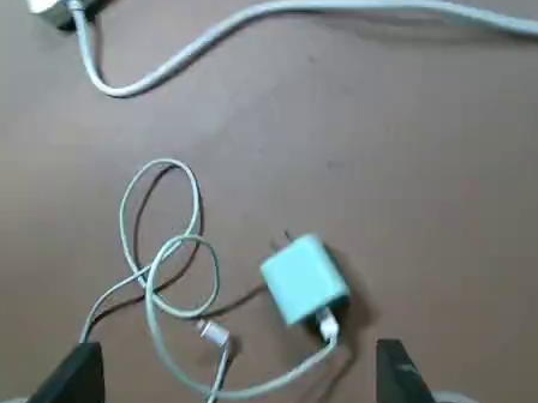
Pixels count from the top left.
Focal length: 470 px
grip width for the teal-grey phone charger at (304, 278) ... 4.3 centimetres
